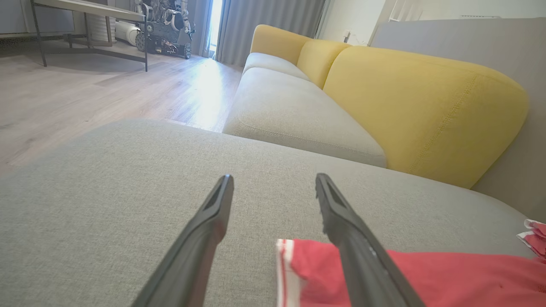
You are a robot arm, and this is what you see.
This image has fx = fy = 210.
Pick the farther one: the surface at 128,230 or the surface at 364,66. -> Between the surface at 128,230 and the surface at 364,66, the object deeper in the scene is the surface at 364,66.
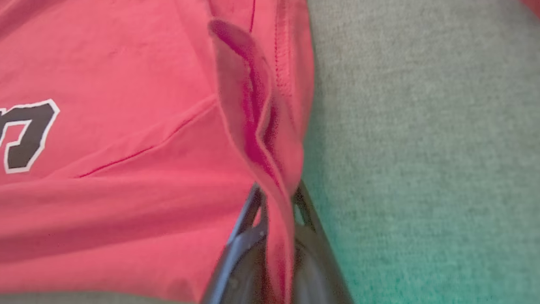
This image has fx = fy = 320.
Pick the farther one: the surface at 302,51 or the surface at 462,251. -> Between the surface at 302,51 and the surface at 462,251, the object deeper in the scene is the surface at 302,51.
